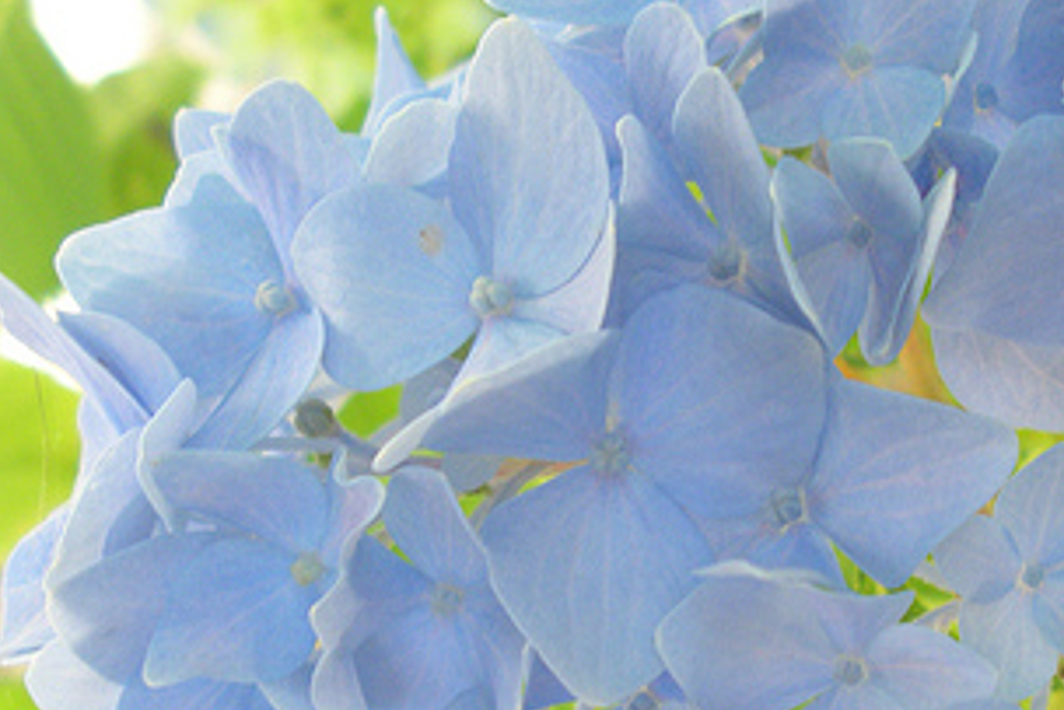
depth from camera for the blue petal near 526,162
Answer in centimetres. No need to be exact.

19

Tell me the distance from the viewpoint to pixel 246,589. Answer in centimetres. No need to be exact.

20

In this picture, how far from the camera is pixel 953,470? Answer in centimetres. No need to be exact.

19

